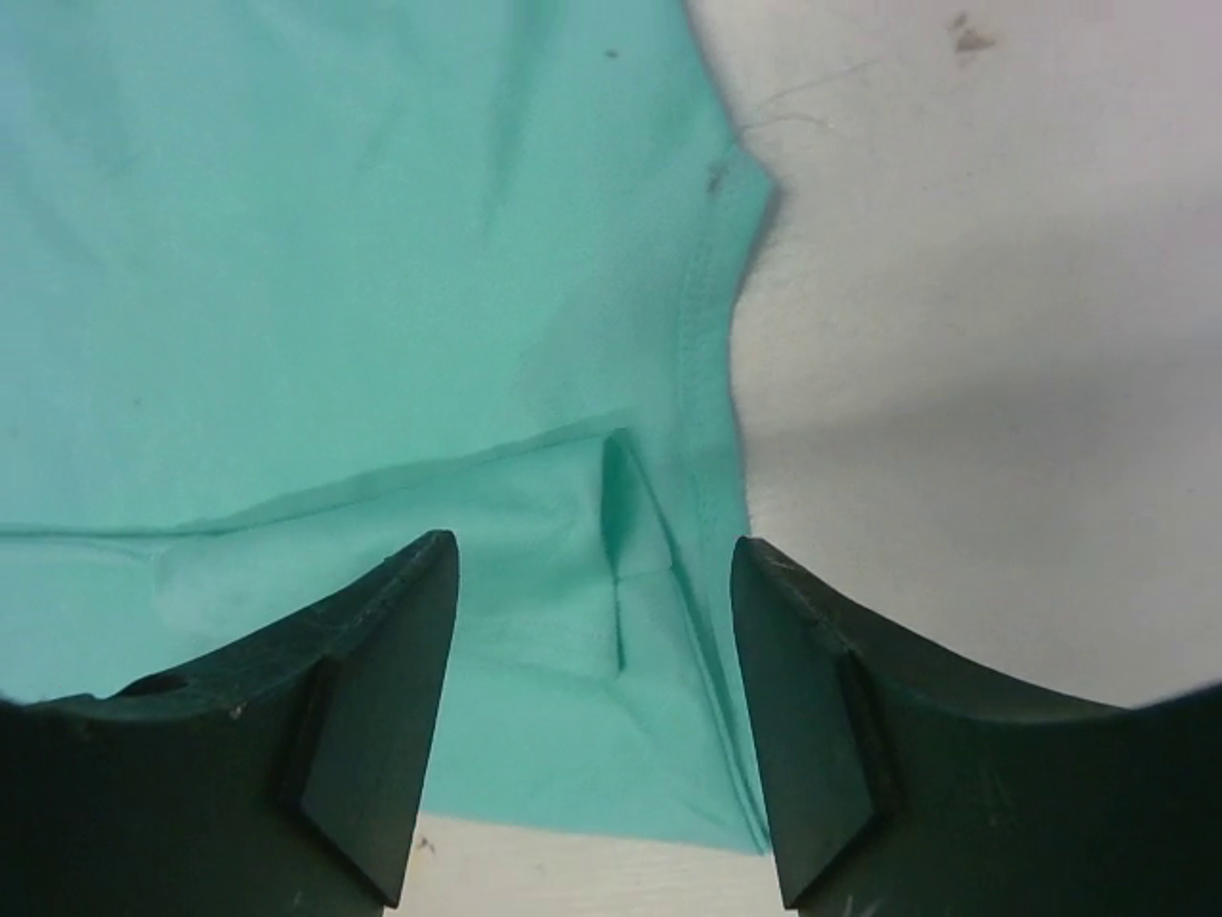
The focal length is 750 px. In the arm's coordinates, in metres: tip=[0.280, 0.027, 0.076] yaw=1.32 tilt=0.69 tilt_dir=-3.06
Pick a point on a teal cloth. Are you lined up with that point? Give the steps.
Teal cloth: at (367, 276)
Going straight down, the gripper lands at: (665, 461)
Gap right in the picture ≈ -0.095 m
Gap up in the picture ≈ 0.054 m
Picture right, in the arm's axes = (cos(yaw), sin(yaw)) = (cos(1.32), sin(1.32)) = (0.248, 0.969)
Picture up, in the arm's axes = (-sin(yaw), cos(yaw)) = (-0.969, 0.248)
Move = gap right · picture right + gap up · picture up = -0.095 · (0.248, 0.969) + 0.054 · (-0.969, 0.248) = (-0.076, -0.079) m
New position = tip + move = (0.280, 0.027) + (-0.076, -0.079) = (0.204, -0.052) m
Length of the move = √((-0.076)² + (-0.079)²) = 0.110 m
Lined up (within 0.02 m)? 0.110 ≥ 0.02, so no
